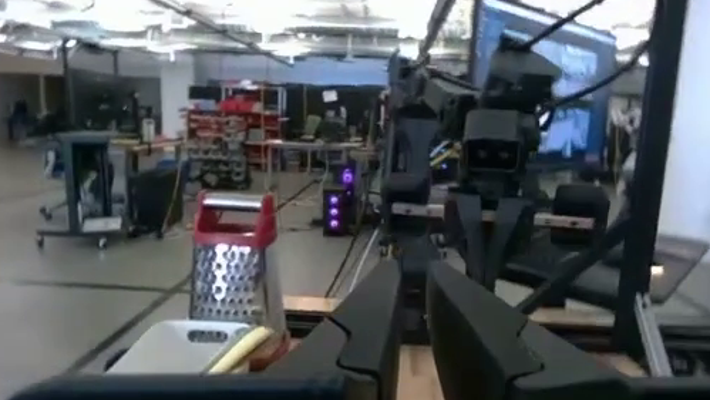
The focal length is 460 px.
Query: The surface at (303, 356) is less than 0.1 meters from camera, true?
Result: yes
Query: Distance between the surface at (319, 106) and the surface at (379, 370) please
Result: About 347.2 centimeters, straight-line.
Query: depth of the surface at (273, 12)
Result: It's 326.3 centimeters away.
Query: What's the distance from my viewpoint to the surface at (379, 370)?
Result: Somewhere near 6.0 centimeters.
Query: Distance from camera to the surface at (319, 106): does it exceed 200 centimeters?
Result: yes
